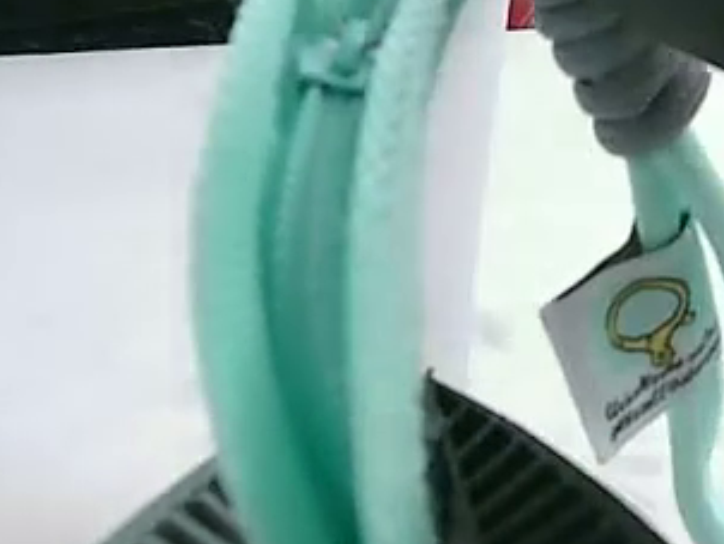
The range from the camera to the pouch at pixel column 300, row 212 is 10.1 cm.
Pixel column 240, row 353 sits 9.7 cm from the camera.
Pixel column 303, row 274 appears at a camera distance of 10.0 cm.
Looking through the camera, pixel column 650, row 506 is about 31.5 cm away.
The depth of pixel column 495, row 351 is 35.5 cm.
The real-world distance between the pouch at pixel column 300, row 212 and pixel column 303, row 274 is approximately 0.6 cm.
